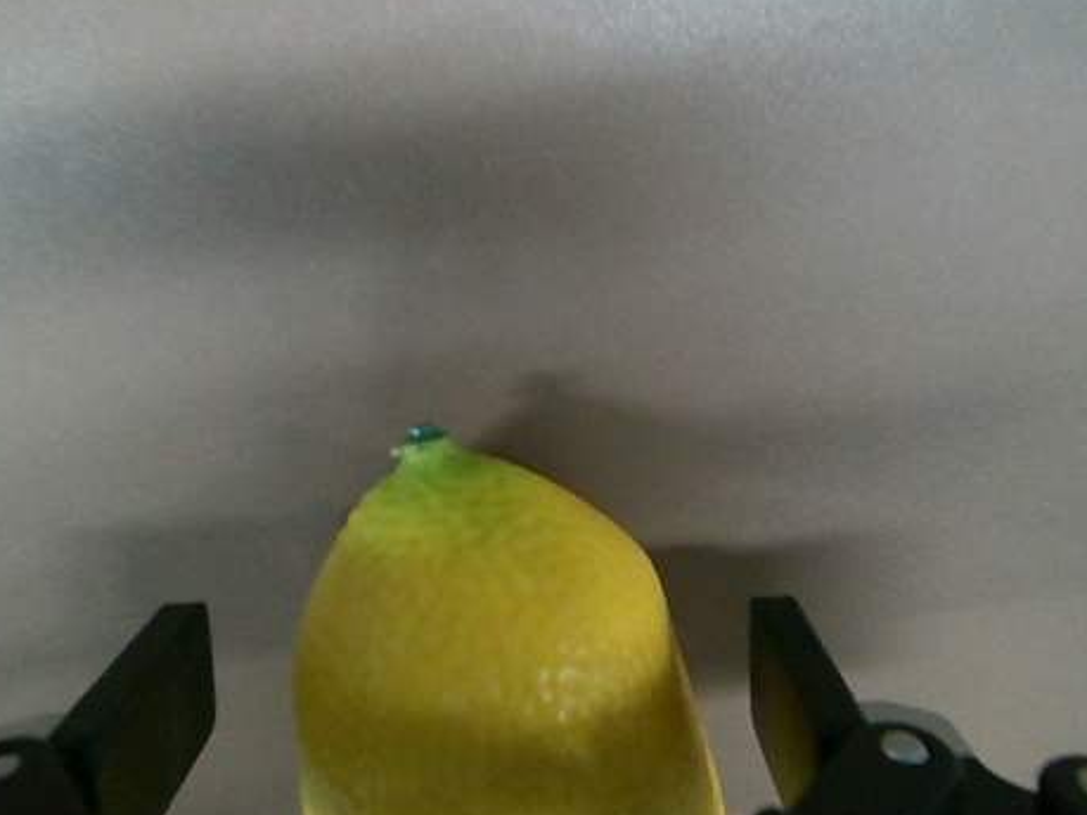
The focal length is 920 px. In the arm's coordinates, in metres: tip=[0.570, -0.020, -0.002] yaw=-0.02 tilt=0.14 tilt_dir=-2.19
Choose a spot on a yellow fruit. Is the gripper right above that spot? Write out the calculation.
Yellow fruit: at (493, 688)
Going straight down, the gripper lands at: (483, 612)
Gap right in the picture ≈ 0.008 m
Gap up in the picture ≈ 0.018 m, after correcting for the viewing angle (in raw pixels, the point is below the landing spot)
Picture right, in the arm's axes = (cos(yaw), sin(yaw)) = (cos(-0.02), sin(-0.02)) = (1.000, -0.020)
Picture up, in the arm's axes = (-sin(yaw), cos(yaw)) = (0.020, 1.000)
Move = gap right × picture right + gap up × picture up = 0.008 × (1.000, -0.020) + 0.018 × (0.020, 1.000) = (0.008, 0.018) m
New position = tip + move = (0.570, -0.020) + (0.008, 0.018) = (0.578, -0.002) m
Distance to move = √(0.008² + 0.018²) = 0.01970 m
Lined up (within 0.02 m)? 0.01970 < 0.02, so yes
